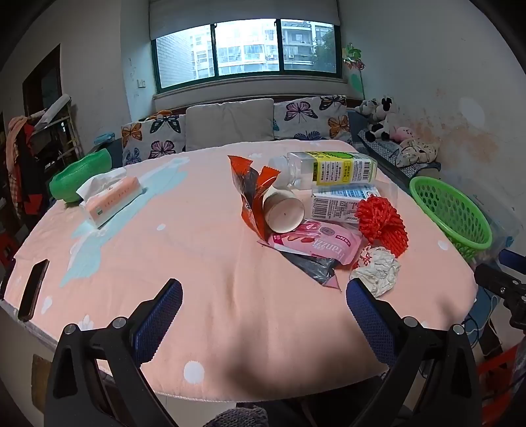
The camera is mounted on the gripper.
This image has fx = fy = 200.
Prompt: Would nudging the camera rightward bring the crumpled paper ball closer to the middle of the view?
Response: yes

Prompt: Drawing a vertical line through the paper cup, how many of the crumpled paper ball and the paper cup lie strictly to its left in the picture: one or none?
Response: none

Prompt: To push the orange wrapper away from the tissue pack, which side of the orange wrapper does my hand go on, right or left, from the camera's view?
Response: left

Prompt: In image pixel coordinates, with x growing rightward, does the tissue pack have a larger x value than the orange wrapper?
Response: no

